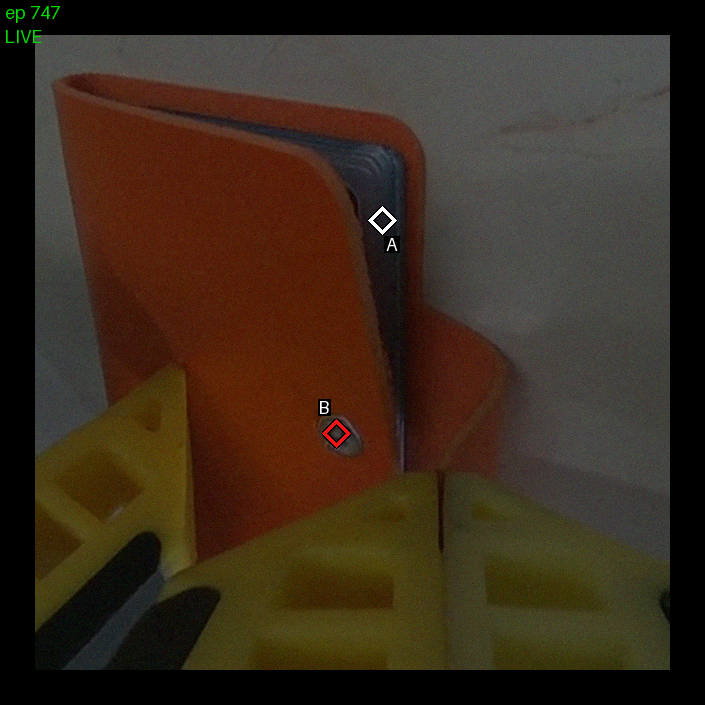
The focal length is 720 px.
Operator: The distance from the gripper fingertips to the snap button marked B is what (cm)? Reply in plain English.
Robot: Distance is 2.5 centimeters.
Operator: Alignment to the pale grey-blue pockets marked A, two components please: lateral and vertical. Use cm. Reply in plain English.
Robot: The offset is 0.9 centimeters left and 2.9 centimeters up.
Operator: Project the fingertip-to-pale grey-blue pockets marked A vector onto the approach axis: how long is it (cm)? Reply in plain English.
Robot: 2.8 centimeters more.
